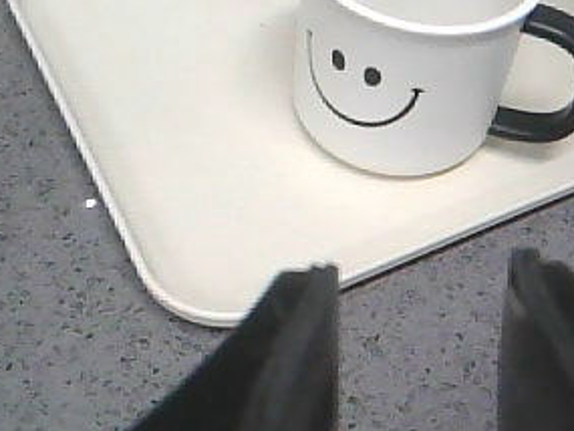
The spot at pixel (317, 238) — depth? roughly 37.8 centimetres
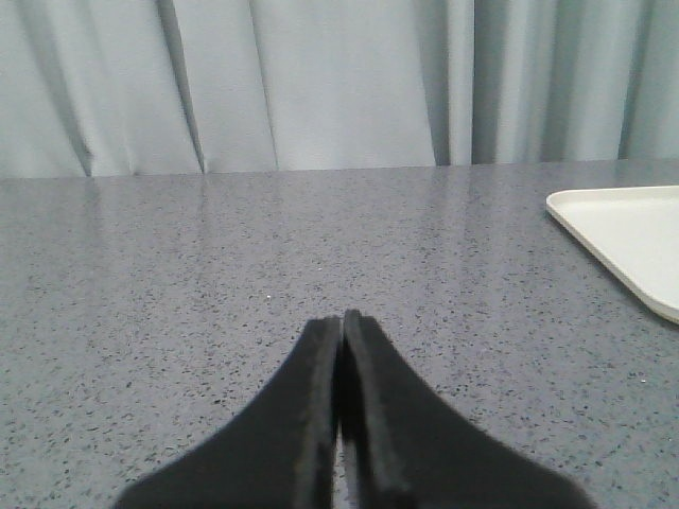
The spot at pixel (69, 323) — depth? roughly 30.9 centimetres
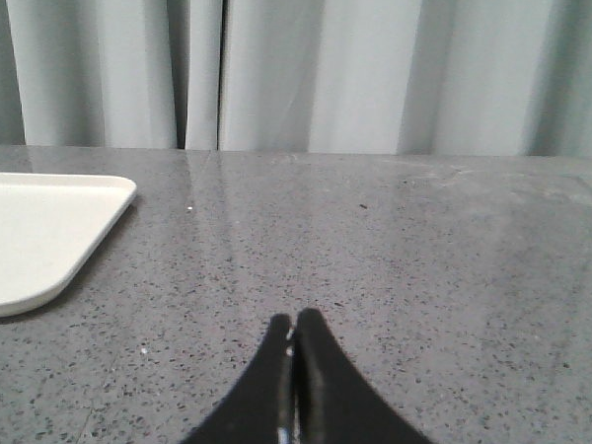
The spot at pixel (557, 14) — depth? roughly 57.2 centimetres
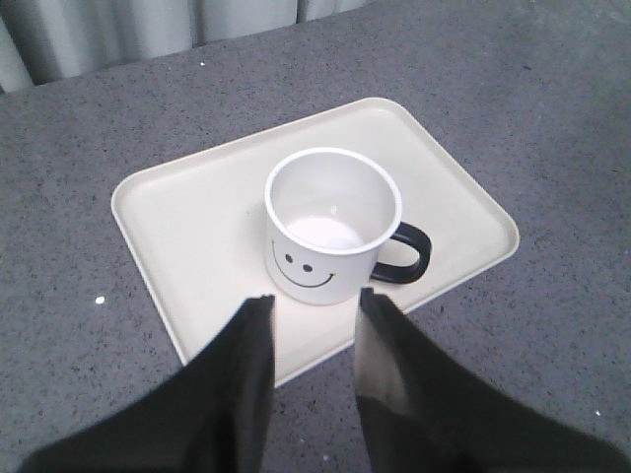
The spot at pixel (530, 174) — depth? roughly 49.0 centimetres
